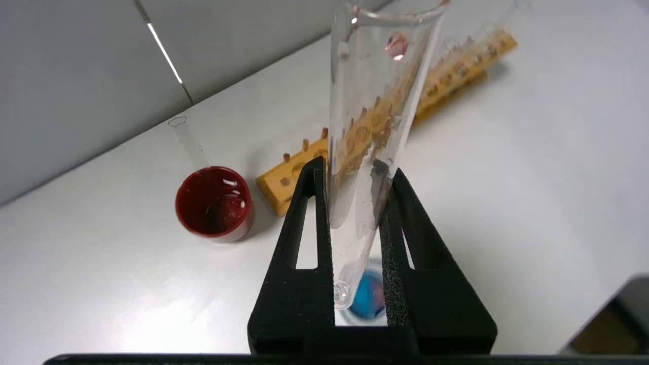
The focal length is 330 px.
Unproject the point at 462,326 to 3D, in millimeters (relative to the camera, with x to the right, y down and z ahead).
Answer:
(29, 30, 66)

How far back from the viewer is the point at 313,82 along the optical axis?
52.4 cm

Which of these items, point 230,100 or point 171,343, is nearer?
point 171,343

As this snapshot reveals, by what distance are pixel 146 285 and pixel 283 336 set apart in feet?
1.392

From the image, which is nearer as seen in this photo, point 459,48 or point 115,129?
point 115,129

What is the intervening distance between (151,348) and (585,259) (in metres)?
0.597

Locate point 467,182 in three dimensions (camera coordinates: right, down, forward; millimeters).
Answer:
(220, 4, 492)

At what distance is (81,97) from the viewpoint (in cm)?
37.1

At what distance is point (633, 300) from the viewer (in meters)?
0.451

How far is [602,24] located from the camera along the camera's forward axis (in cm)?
60.7

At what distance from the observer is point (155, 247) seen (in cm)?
43.1

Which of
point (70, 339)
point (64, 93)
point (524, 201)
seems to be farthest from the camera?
point (524, 201)

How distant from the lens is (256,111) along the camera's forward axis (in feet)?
1.646

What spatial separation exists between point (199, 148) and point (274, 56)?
0.614 feet

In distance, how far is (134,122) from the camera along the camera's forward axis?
45.2cm

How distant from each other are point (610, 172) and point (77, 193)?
796mm

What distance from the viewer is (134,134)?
18.59 inches

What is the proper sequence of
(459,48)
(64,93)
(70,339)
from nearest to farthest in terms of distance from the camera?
1. (64,93)
2. (70,339)
3. (459,48)

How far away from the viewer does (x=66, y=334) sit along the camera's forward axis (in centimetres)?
39.4

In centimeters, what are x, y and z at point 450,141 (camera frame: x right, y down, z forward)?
(20.3, -6.1, 51.3)

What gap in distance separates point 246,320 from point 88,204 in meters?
0.267

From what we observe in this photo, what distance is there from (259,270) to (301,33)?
363mm

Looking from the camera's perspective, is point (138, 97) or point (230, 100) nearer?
point (138, 97)
